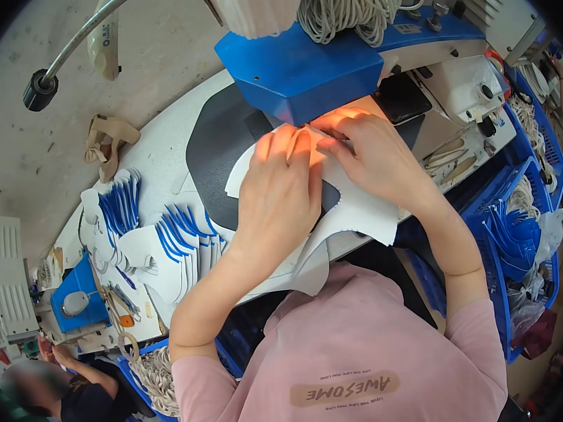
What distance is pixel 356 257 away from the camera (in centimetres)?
50.1

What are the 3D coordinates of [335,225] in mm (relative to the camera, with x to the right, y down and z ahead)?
(53, 14, 207)

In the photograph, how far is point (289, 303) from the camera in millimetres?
420

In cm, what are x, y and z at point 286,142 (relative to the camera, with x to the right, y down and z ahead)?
(0.5, -6.5, 20.0)

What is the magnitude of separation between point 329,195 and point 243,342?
683 mm

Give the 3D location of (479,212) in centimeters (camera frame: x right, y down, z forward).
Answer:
(56.7, -0.4, 42.1)

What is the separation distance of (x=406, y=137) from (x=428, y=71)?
0.096 metres

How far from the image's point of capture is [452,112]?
0.656 feet

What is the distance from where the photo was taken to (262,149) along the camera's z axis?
20.3 cm

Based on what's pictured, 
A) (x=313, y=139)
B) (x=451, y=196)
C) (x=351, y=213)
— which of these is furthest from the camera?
(x=451, y=196)

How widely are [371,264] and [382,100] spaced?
0.399m

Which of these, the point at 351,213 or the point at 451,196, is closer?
the point at 351,213

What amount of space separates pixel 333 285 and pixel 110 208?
0.556m

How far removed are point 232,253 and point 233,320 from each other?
0.654 metres

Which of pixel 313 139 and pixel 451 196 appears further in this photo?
pixel 451 196

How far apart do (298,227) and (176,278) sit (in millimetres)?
327

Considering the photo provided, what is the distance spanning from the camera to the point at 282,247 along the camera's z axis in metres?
0.190

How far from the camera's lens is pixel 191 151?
262mm

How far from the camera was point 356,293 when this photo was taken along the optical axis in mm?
351

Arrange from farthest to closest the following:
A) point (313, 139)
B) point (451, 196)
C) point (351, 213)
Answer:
point (451, 196) > point (313, 139) > point (351, 213)

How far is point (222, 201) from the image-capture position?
248mm

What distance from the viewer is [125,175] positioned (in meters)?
0.462
